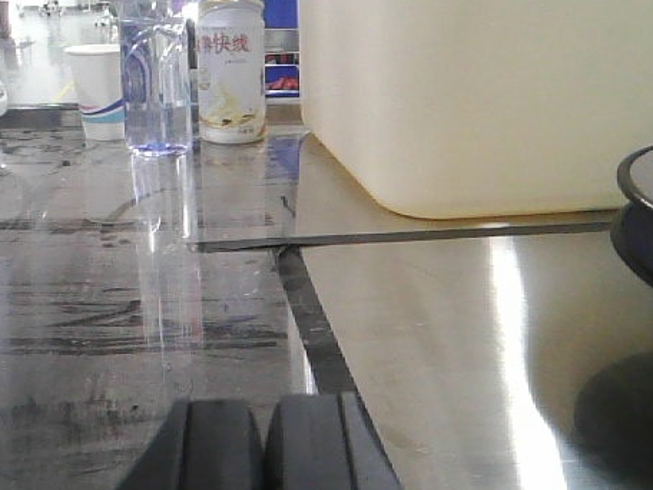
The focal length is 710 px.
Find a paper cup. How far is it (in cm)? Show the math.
Position in the image: (93, 90)
Endpoints: (91, 45), (99, 141)
Size in the image = sqrt((99 - 91)**2 + (141 - 45)**2) = 96 px
Actual size ~ 9.0 cm
Distance from the camera = focal length * actual size / size in the image = 710 * 9.0 / 96 = 66.6 cm
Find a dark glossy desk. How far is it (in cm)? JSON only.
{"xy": [49, 390], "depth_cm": 29.5}
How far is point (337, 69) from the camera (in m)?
0.563
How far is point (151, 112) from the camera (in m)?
0.614
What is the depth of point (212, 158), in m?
0.636
